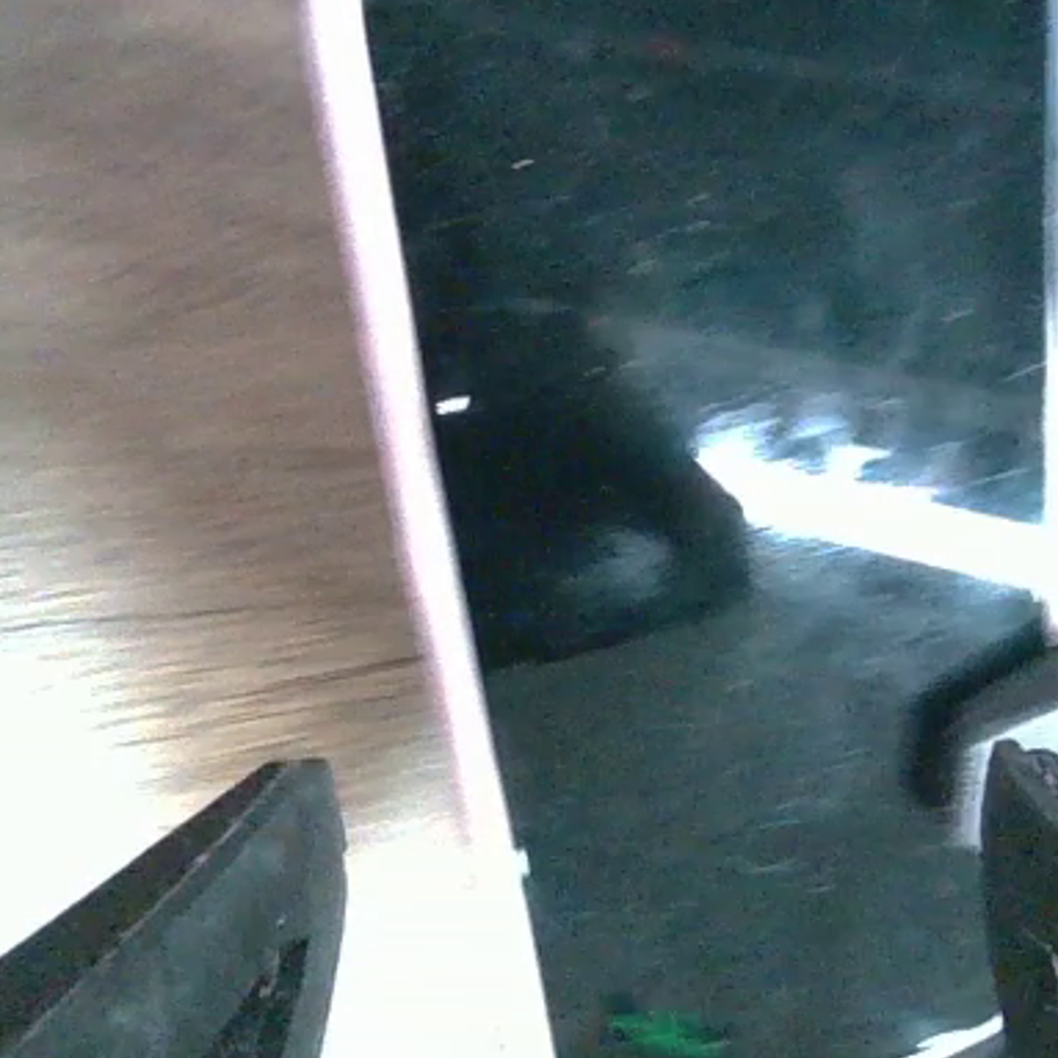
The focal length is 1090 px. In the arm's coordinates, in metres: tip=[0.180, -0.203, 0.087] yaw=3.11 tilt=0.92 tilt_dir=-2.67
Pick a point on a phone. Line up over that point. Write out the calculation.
Phone: at (683, 81)
Going straight down, the gripper lands at: (516, 767)
Error right in the picture ≈ 0.006 m
Error up in the picture ≈ 0.065 m
Picture right, in the arm's axes = (cos(yaw), sin(yaw)) = (cos(3.11), sin(3.11)) = (-1.000, 0.032)
Picture up, in the arm's axes = (-sin(yaw), cos(yaw)) = (-0.032, -1.000)
Move = error right × picture right + error up × picture up = 0.006 × (-1.000, 0.032) + 0.065 × (-0.032, -1.000) = (-0.008, -0.065) m
Goal = tip + move = (0.180, -0.203) + (-0.008, -0.065) = (0.172, -0.268) m
Distance to move = √((-0.008)² + (-0.065)²) = 0.065 m
Already lined up (within 0.02 m)? 0.065 ≥ 0.02, so no
